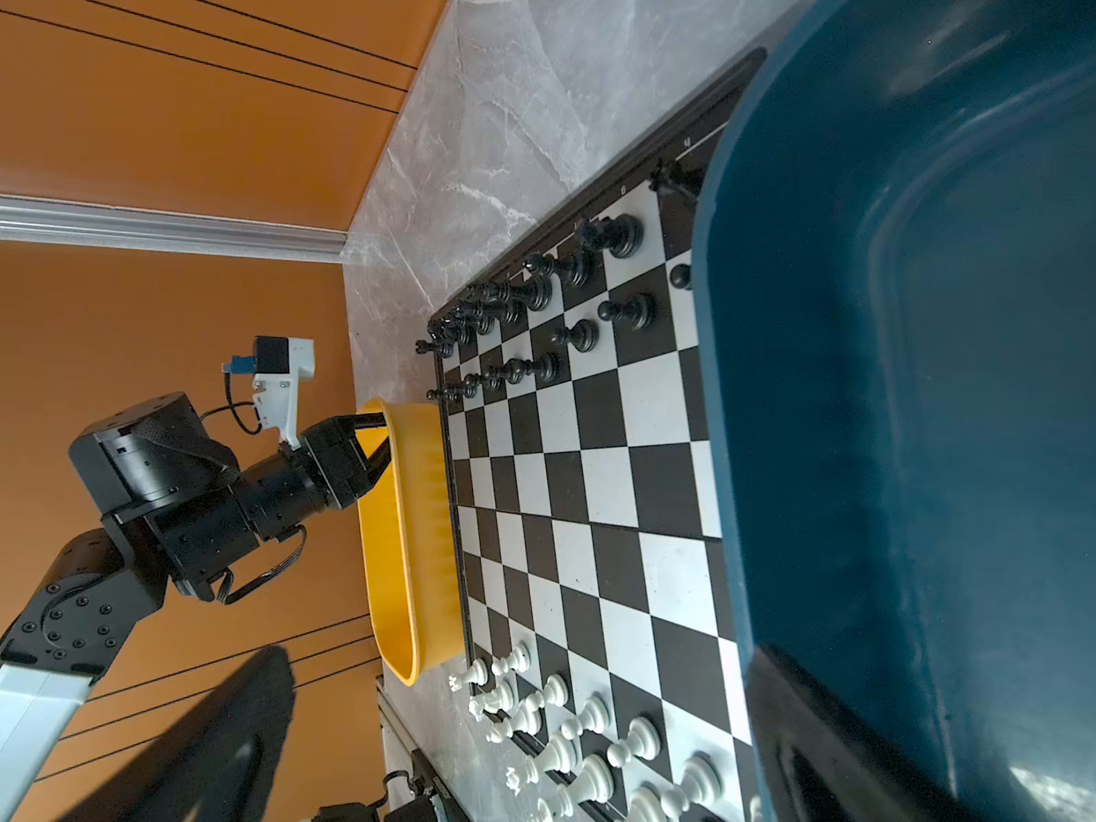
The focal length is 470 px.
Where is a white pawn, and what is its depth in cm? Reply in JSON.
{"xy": [640, 743], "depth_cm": 21.5}
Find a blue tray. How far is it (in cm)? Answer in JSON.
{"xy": [945, 235], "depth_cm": 13.0}
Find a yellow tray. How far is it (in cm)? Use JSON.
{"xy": [404, 507], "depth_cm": 39.7}
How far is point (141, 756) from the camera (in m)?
0.068
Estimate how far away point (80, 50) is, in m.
0.451
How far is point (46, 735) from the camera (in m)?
0.300
